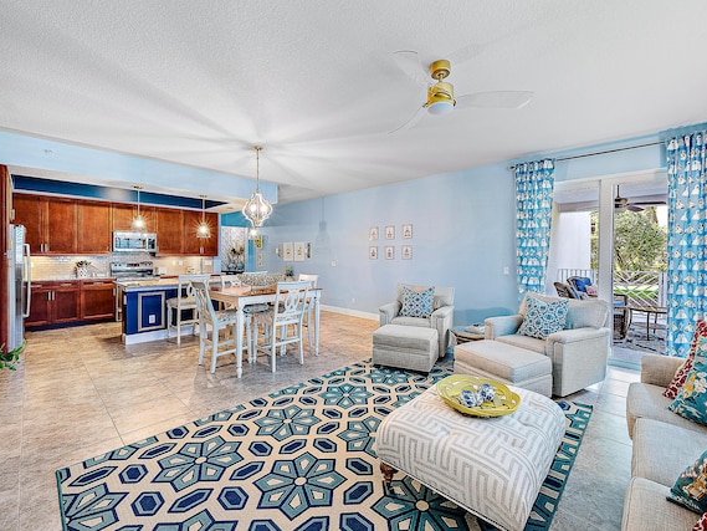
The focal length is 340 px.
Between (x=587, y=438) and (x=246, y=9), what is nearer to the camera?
(x=246, y=9)

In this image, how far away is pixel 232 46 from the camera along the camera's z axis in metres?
2.24

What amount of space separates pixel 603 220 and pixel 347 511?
442 centimetres

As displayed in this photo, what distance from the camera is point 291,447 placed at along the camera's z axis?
7.51 feet

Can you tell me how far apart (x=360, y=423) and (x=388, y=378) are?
971 millimetres

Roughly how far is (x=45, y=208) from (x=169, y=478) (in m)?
6.24

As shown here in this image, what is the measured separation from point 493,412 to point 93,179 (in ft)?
18.9

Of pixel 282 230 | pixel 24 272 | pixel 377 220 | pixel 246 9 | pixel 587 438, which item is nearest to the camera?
pixel 246 9

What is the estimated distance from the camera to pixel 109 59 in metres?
2.39

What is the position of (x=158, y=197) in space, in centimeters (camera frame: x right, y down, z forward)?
(-403, -141, 709)

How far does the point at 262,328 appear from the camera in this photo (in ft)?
19.5

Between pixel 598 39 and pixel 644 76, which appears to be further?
pixel 644 76

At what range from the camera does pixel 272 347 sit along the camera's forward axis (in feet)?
12.3

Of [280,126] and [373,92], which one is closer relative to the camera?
[373,92]

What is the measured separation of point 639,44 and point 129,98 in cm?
386

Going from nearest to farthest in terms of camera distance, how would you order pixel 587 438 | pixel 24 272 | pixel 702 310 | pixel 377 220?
pixel 587 438, pixel 702 310, pixel 24 272, pixel 377 220

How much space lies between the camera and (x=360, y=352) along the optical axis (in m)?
4.50

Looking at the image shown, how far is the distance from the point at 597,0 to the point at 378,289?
5.41 meters

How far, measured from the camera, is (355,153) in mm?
4492

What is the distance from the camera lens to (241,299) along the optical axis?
3701 millimetres

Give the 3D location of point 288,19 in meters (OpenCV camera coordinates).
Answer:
(-0.37, -1.43, 1.99)

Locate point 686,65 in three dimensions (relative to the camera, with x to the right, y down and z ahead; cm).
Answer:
(238, -143, 239)

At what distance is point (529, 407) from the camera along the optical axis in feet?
6.64
